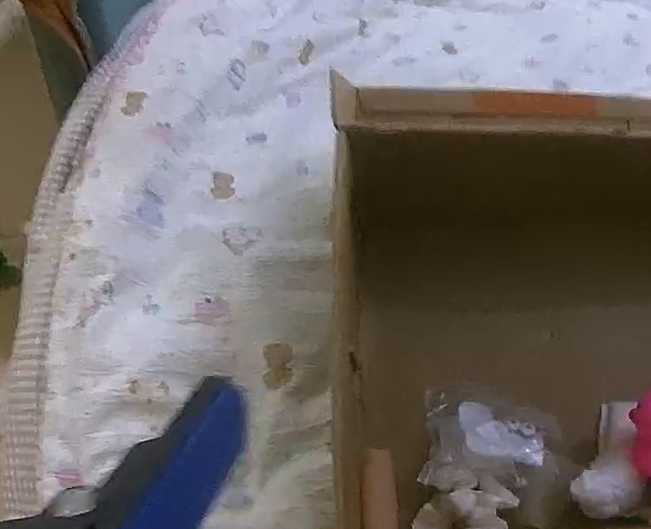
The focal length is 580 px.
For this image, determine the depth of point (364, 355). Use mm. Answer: roughly 307 millimetres
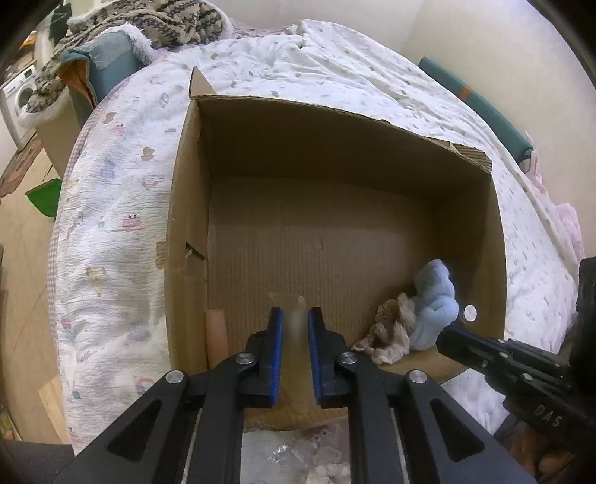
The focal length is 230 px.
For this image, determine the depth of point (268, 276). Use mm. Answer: roughly 201 millimetres
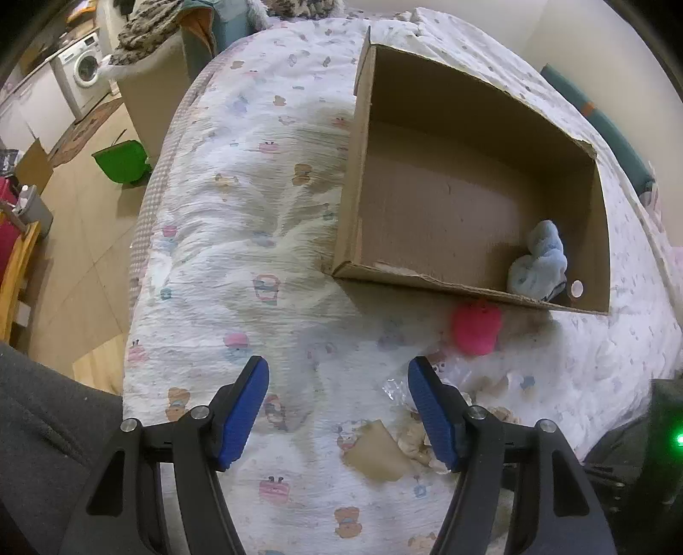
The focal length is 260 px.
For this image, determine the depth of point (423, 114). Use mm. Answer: roughly 212 millimetres
